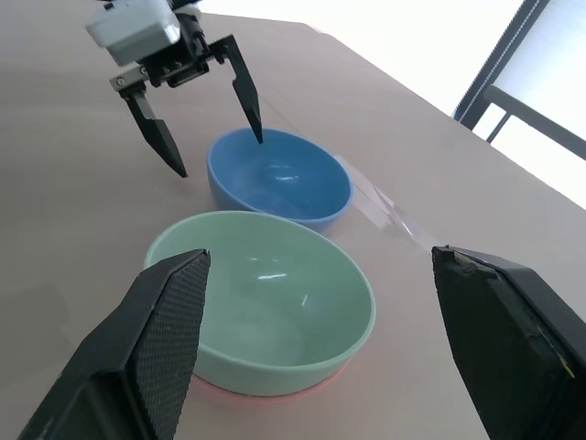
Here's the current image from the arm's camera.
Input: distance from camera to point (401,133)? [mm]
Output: 603 millimeters
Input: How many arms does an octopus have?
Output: Eight
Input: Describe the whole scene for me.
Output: Two bowls, one pale green and one blue, sit close together on a plain, light-coloured surface. Dark gripper fingers come in at the lower left and right edges, and another gripper with two black fingers reaches in near the blue bowl from the upper left. The background at the top right is very bright, with a dark frame or rail in front of it.
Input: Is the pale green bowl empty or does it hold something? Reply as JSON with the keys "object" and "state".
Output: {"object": "pale green bowl", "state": "empty"}
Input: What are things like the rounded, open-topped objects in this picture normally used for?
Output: Holding or serving food
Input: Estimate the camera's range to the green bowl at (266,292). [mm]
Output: 274 millimeters
